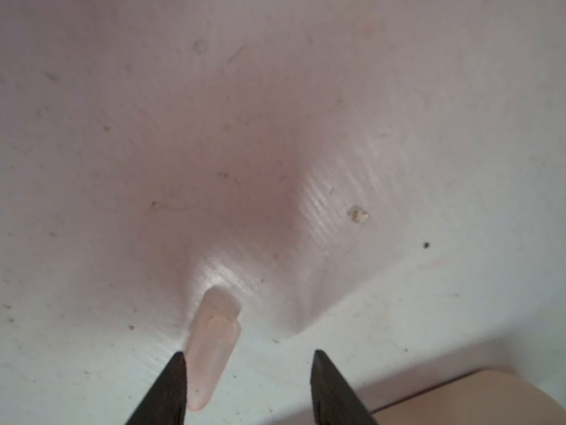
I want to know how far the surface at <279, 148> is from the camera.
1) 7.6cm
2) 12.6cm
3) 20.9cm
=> 1) 7.6cm
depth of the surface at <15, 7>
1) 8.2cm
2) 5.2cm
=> 2) 5.2cm
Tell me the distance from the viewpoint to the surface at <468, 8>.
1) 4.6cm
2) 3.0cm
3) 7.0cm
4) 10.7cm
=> 3) 7.0cm
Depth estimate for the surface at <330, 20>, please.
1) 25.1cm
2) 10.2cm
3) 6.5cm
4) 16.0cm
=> 3) 6.5cm
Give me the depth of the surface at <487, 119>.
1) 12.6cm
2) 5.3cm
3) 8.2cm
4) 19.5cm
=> 3) 8.2cm
